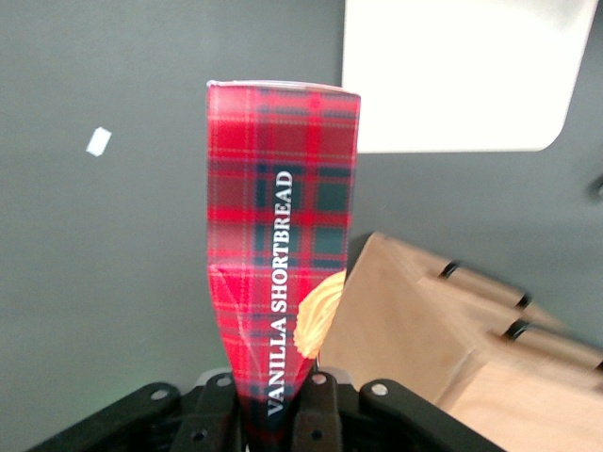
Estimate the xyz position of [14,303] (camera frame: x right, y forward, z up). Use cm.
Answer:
(-47.3, 59.3, -11.9)

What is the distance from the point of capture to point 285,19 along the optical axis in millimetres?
499

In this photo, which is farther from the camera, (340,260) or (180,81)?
(180,81)

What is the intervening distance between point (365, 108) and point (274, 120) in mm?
493

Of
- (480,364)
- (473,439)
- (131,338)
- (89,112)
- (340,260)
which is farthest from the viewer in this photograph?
(131,338)

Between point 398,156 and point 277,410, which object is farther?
point 398,156

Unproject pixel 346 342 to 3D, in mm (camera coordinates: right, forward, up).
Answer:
(67, 585, -179)

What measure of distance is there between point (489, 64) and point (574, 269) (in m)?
0.46

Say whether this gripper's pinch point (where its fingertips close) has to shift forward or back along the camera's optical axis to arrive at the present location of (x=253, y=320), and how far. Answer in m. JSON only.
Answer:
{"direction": "back", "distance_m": 0.052}

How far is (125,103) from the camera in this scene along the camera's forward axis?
508 millimetres

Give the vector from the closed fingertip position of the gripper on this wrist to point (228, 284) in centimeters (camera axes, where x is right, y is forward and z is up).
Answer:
(-1.1, -5.4, 3.6)

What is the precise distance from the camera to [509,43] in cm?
55.3

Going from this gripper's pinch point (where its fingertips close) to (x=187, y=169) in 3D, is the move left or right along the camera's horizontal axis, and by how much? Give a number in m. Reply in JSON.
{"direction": "left", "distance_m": 0.166}

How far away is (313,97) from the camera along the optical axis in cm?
10.2

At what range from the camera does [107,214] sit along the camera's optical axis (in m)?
0.56

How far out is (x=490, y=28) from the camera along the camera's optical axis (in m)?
0.54

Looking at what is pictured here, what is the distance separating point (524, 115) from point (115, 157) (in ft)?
2.13

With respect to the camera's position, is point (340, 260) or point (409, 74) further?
point (409, 74)

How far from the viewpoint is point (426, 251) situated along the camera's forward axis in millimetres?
670

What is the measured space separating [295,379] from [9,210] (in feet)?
2.01

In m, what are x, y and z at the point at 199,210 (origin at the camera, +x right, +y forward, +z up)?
(-0.167, 0.582, 0.033)

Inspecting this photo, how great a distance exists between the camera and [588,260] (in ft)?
2.40

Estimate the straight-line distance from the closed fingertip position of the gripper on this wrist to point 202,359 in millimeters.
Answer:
587

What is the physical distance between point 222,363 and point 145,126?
44.5 centimetres

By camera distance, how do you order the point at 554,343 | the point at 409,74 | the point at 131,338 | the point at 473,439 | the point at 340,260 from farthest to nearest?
the point at 131,338, the point at 409,74, the point at 554,343, the point at 340,260, the point at 473,439

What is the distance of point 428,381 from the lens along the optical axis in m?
0.39

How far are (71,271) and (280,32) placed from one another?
491mm
